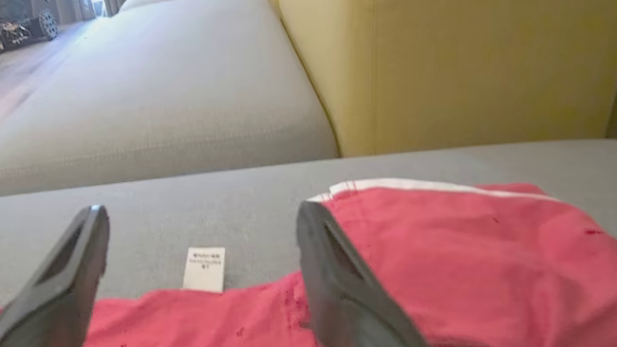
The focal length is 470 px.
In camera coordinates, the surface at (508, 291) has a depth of 240 millimetres.
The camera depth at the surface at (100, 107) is 685 millimetres.
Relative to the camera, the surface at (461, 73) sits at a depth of 574 millimetres.
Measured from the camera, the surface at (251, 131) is 643 millimetres away.
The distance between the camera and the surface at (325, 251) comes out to 94 millimetres.
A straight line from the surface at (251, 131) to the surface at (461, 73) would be 259 millimetres long.
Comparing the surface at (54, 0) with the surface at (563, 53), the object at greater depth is the surface at (54, 0).
